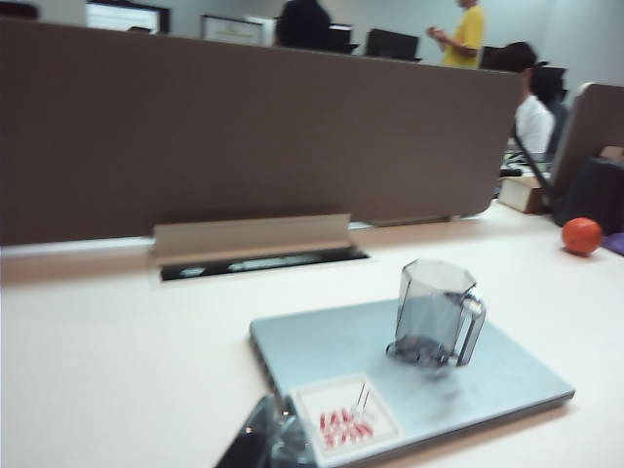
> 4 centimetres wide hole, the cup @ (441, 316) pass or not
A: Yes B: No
B
